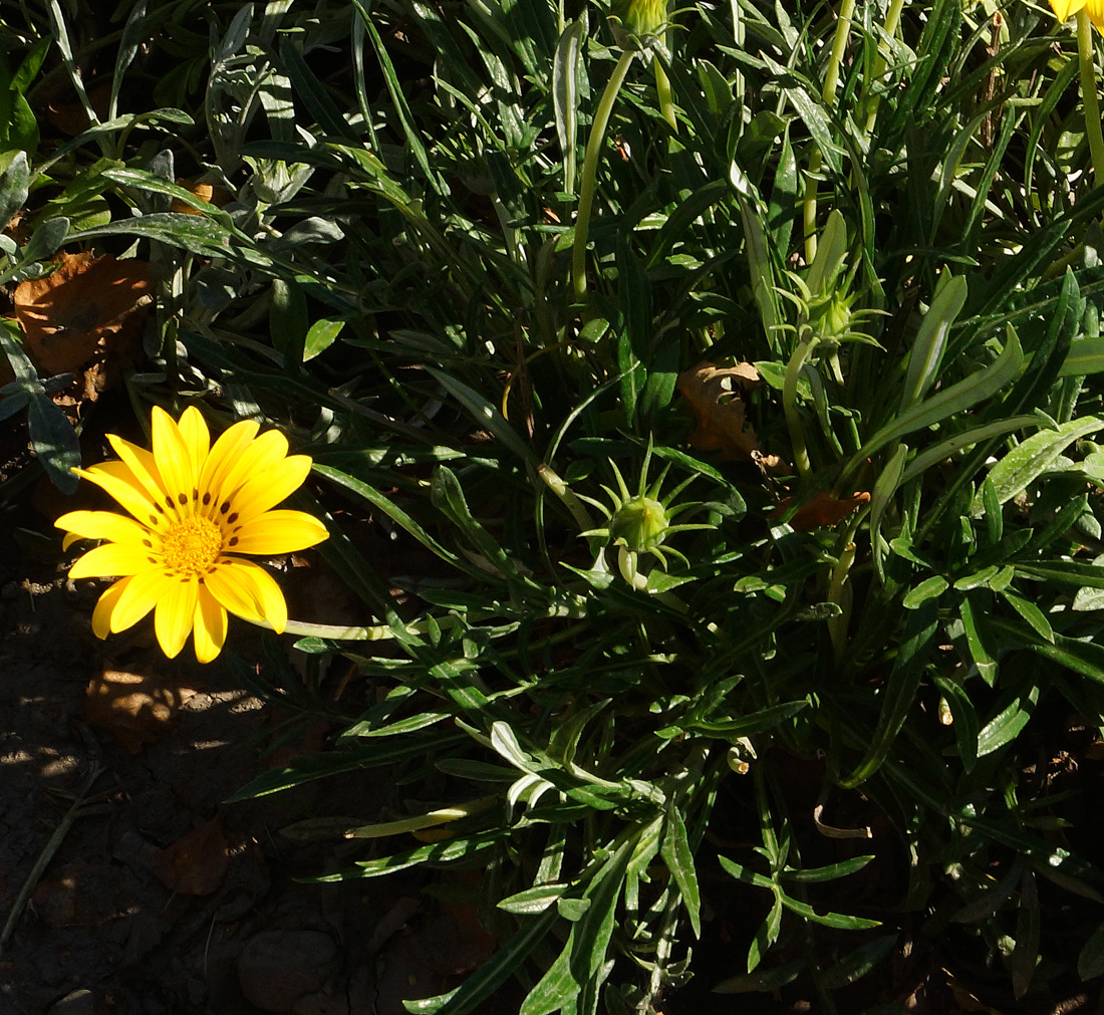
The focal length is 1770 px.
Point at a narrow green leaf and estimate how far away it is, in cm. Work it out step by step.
Pixel: (900, 687)
Edges: (849, 789), (933, 598)
Apparent span = sqrt((933 - 849)**2 + (789 - 598)**2) = 209 px
Physical span ~ 5.2 cm
Distance = focal length * physical span / apparent span = 1770 * 5.2 / 209 = 44.0 cm
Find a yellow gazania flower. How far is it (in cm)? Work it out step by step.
Pixel: (194, 530)
Edges: (98, 637), (279, 433)
Apparent span = sqrt((279 - 98)**2 + (637 - 433)**2) = 273 px
Physical span ~ 6.8 cm
Distance = focal length * physical span / apparent span = 1770 * 6.8 / 273 = 44.1 cm
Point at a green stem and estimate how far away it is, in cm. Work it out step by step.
Pixel: (409, 629)
Edges: (261, 626), (585, 613)
Apparent span = sqrt((585 - 261)**2 + (626 - 613)**2) = 324 px
Physical span ~ 8.5 cm
Distance = focal length * physical span / apparent span = 1770 * 8.5 / 324 = 46.4 cm
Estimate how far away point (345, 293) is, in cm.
53.0
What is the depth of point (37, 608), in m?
0.587
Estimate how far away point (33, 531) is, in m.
0.593
